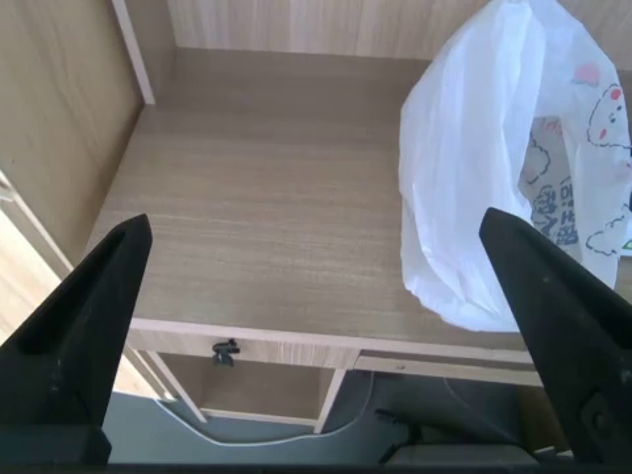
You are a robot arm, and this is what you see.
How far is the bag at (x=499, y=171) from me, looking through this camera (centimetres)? 34.5 cm
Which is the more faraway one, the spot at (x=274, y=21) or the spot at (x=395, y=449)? The spot at (x=395, y=449)
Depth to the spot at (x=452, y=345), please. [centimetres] 42.0 cm
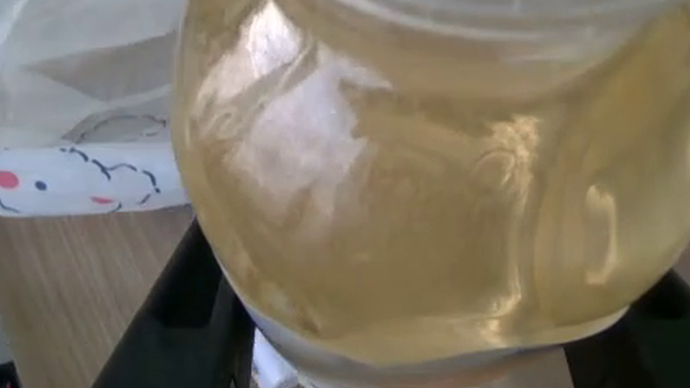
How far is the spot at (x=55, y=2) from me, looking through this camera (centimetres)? 34.0 cm
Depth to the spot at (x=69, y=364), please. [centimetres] 31.1 cm
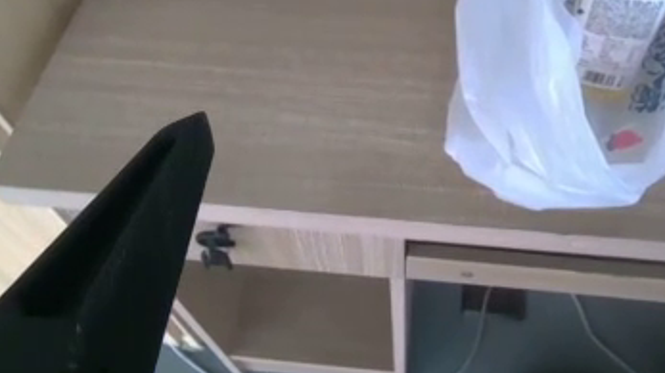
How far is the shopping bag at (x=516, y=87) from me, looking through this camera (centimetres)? 36.1 cm
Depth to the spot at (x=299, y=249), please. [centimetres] 54.2 cm
